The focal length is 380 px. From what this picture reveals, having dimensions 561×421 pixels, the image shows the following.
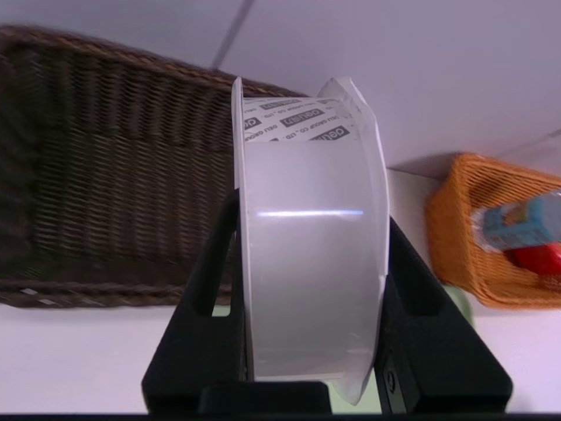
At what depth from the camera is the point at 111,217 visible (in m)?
0.355

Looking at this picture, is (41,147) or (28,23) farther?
(41,147)

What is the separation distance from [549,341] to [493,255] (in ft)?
0.545

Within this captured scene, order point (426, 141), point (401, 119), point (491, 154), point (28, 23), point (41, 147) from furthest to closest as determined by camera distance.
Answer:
point (491, 154) → point (426, 141) → point (401, 119) → point (41, 147) → point (28, 23)

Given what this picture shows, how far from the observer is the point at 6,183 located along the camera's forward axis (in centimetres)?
29.0

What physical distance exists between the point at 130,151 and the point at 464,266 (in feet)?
1.321

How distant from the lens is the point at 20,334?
0.304 m

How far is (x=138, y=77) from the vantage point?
12.49 inches

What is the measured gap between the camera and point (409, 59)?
1.086 ft

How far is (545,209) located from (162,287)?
1.492 feet

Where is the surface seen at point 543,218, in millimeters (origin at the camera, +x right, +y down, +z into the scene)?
(317, 10, 464)

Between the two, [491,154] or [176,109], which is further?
[491,154]

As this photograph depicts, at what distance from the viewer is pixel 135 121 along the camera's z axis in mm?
367

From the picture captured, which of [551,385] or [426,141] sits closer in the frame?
[426,141]

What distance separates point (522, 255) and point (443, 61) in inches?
14.83

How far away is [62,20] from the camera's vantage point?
28.3cm

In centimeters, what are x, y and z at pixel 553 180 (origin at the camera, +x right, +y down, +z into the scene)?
(39.3, -4.3, 55.4)

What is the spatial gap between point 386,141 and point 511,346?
36.0 cm

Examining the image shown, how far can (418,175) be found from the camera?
566 millimetres

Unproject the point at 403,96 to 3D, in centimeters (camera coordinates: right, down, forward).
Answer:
(12.3, -11.4, 38.1)

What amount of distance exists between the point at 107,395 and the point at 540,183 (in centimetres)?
60.7

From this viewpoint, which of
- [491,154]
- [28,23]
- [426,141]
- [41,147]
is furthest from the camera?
[491,154]

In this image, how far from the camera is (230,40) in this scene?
30.7 centimetres
